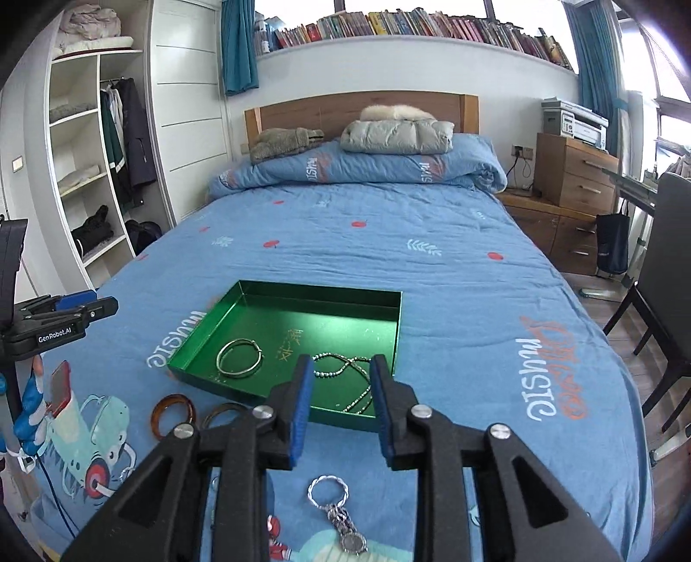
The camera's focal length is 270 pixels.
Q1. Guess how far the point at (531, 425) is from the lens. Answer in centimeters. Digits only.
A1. 22.0

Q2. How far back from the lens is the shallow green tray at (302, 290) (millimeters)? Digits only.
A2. 445

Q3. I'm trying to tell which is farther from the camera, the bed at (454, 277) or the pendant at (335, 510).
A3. bed

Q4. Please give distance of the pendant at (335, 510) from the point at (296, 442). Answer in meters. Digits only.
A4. 0.196

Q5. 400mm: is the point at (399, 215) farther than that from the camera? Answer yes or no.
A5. Yes.

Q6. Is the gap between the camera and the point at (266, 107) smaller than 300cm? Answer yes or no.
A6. Yes.

